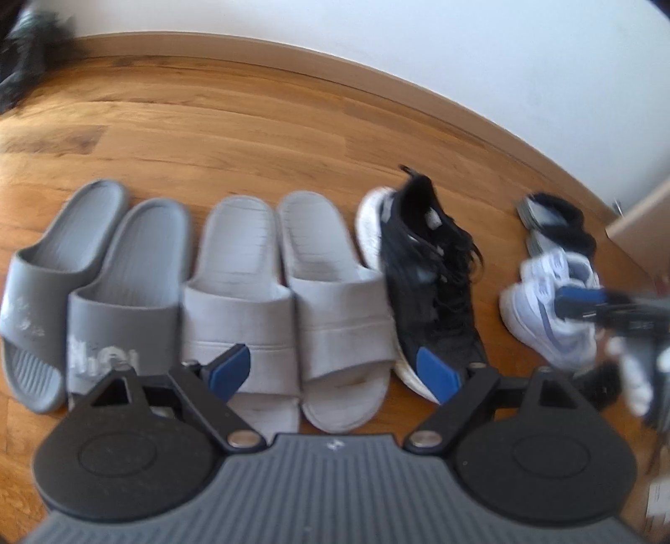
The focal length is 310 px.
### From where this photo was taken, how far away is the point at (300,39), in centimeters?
43.8 centimeters.

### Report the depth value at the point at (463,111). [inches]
22.4 inches.

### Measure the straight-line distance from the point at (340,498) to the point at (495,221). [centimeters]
58.1 centimeters.

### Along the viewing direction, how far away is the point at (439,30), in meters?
0.414 meters.

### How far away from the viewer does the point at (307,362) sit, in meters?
0.284 meters.

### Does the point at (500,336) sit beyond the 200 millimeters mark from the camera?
Yes.

